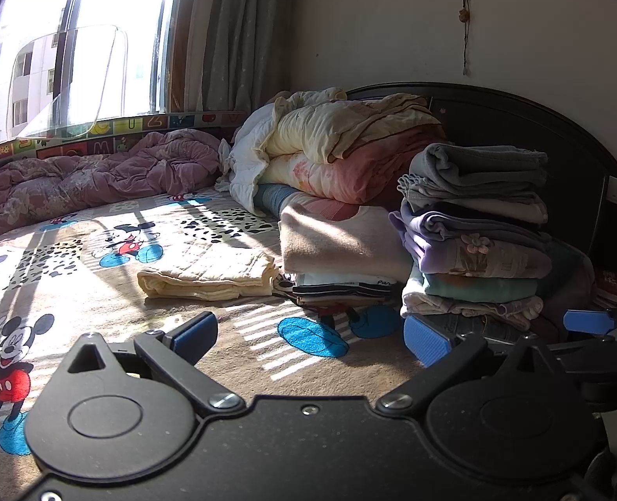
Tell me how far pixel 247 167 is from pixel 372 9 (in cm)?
107.7

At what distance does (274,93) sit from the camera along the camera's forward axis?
171.4cm

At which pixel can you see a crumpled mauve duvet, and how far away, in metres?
[114, 176], 1.179 metres

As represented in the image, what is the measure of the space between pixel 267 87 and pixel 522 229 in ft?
5.808

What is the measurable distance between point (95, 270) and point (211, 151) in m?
0.949

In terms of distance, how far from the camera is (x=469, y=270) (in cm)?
34.0

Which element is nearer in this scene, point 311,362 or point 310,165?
point 311,362

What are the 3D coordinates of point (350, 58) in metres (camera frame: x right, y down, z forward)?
(0.222, -1.028, 1.315)

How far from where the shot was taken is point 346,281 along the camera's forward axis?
1.680 ft

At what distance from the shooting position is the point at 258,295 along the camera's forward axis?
21.68 inches

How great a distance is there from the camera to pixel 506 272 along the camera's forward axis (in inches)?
13.19

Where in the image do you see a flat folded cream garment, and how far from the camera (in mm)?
(208, 279), 532 mm

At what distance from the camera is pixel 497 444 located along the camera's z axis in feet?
0.130

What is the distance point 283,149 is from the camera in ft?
3.046

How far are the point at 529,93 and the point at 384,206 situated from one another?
2.419 ft

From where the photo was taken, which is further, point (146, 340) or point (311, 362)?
point (311, 362)

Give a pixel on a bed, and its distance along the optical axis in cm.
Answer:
(114, 309), 45.7 cm

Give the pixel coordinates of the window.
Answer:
[75,66]

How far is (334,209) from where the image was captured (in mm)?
740

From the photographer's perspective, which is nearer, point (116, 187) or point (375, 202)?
point (375, 202)

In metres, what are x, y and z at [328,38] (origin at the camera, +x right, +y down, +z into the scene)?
(0.113, -1.241, 1.379)
